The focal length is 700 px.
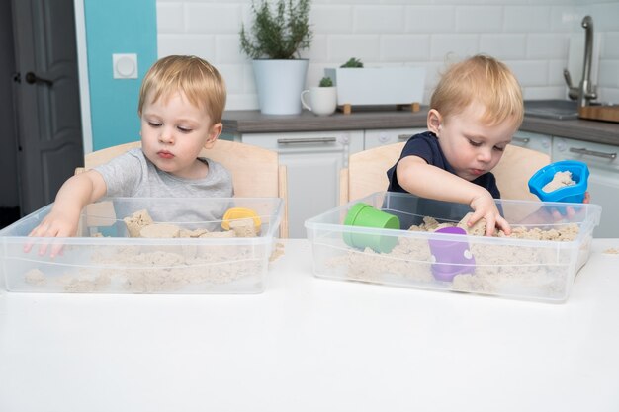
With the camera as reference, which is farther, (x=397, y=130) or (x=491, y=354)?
(x=397, y=130)

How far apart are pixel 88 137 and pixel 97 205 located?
1785 millimetres

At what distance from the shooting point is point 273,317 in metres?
0.89

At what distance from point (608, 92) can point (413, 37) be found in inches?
36.7

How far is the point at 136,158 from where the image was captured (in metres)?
1.49

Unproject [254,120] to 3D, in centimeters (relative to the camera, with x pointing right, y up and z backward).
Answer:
(-20, 32, -260)

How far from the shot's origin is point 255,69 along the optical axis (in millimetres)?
2932

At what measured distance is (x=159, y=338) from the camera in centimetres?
82

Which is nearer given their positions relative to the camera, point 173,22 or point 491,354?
point 491,354

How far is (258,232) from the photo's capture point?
3.67 feet

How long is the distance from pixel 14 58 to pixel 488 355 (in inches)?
180

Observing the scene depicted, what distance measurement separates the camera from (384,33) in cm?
325

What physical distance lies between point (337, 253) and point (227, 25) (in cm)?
219

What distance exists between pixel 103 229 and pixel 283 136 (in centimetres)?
154

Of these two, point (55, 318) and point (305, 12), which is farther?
point (305, 12)

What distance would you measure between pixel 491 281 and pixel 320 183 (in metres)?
1.78

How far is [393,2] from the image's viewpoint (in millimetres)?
3227

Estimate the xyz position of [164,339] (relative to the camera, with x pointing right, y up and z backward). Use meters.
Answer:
(-0.17, -0.16, -0.82)

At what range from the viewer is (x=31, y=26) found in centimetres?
418

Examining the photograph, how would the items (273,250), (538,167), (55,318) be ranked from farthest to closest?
(538,167), (273,250), (55,318)

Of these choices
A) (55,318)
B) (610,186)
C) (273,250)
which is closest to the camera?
(55,318)

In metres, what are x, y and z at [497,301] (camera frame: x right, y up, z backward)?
(0.26, -0.13, -0.97)

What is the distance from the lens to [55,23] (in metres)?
4.25
